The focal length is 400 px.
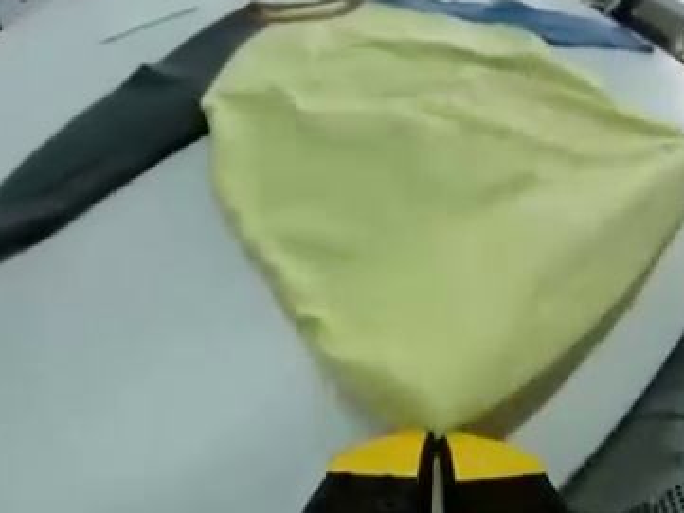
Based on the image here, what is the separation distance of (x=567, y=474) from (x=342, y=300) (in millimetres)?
117

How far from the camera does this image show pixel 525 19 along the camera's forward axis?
1.283 ft

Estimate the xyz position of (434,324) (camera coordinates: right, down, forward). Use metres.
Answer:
(0.035, 0.026, 0.150)

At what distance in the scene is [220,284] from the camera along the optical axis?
0.178 metres

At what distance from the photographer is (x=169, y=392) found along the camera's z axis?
0.148 metres

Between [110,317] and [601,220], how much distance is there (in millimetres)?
252

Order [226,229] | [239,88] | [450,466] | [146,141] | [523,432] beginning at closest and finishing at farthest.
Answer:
[450,466] → [523,432] → [226,229] → [146,141] → [239,88]

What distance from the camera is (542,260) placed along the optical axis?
16.5cm

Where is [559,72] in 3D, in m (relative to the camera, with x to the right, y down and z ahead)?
(0.179, -0.163, 0.284)

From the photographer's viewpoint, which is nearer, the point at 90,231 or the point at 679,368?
the point at 679,368

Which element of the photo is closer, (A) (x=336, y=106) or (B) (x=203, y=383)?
(B) (x=203, y=383)

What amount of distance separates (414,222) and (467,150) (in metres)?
0.068

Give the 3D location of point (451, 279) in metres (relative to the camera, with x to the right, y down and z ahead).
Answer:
(0.045, 0.009, 0.162)

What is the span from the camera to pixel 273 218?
0.194 m

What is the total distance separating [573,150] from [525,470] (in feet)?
0.705

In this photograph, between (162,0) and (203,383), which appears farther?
(162,0)

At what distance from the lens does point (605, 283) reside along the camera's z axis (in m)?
0.164

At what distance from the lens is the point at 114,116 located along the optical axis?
0.262 m

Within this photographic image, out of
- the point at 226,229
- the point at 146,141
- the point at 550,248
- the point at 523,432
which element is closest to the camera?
the point at 523,432

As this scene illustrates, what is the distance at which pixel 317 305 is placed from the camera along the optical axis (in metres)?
0.164

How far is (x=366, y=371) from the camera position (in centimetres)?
14.3

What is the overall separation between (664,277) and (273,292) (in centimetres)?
21.0

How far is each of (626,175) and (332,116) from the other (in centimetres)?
18.9
